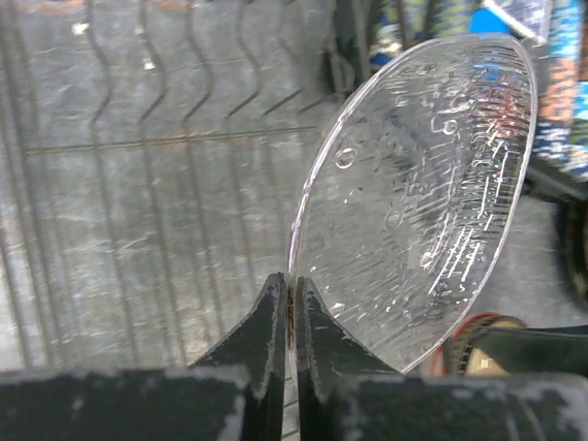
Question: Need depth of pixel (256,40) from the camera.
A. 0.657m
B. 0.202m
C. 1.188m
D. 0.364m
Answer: D.

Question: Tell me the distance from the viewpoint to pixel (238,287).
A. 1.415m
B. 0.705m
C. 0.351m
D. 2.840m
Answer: C.

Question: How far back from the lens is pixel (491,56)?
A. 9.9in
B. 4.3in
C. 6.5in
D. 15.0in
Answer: C.

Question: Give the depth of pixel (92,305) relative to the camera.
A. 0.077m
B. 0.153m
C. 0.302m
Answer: C.

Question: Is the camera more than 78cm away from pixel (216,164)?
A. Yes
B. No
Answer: B.

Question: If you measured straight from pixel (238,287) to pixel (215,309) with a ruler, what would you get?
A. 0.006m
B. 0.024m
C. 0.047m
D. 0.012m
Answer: B.

